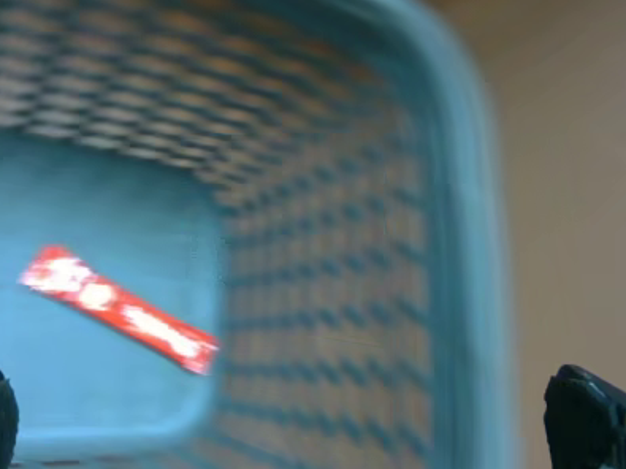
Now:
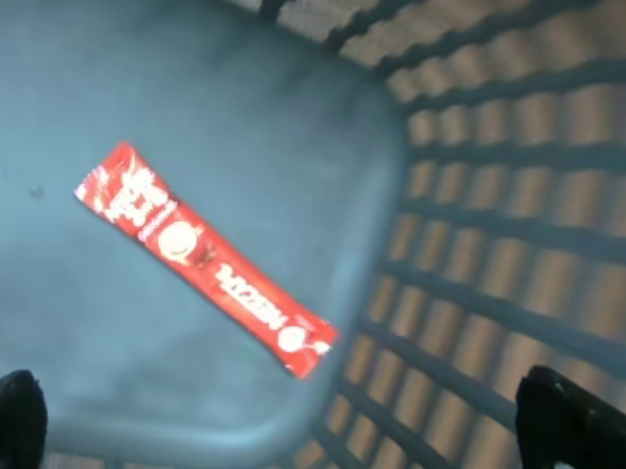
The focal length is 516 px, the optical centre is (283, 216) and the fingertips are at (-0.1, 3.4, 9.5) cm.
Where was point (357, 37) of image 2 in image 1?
[172, 153]
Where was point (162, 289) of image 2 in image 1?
[92, 332]
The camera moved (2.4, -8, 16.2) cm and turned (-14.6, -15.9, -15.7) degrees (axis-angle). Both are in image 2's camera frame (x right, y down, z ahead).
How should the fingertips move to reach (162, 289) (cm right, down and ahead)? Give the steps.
Match in image 1: (92, 332)
Lens distortion: small
Without the rotation = (92, 332) rotated by (14.6, 15.9, 15.7) degrees = (239, 164)
Parallax in y = 164 - 289 = -125 px
Pixels from centre = 164 - 216 = -52 px
Depth = (focal length * move down - pixels from centre * move ahead) / parallax = (516 * (-8) - (-52) * 16.2) / (-125) = (-4128 - (-842.4)) / (-125) = -3285.6 / (-125) = 26.3 cm
Right of the camera = (x - centre x) * depth / focal length = (162 - 283) * 26.3 / 516 = -6.2 cm
Down from the camera = (y - centre y) * depth / focal length = (289 - 216) * 26.3 / 516 = 3.7 cm
From the fingertips = (right, down, depth) - fingertips = (-6.2, 3.7, 26.3) - (-0.1, 3.4, 9.5) = (-6.1, 0.3, 16.8) cm
If I closed now, would that point be between the fingertips? no
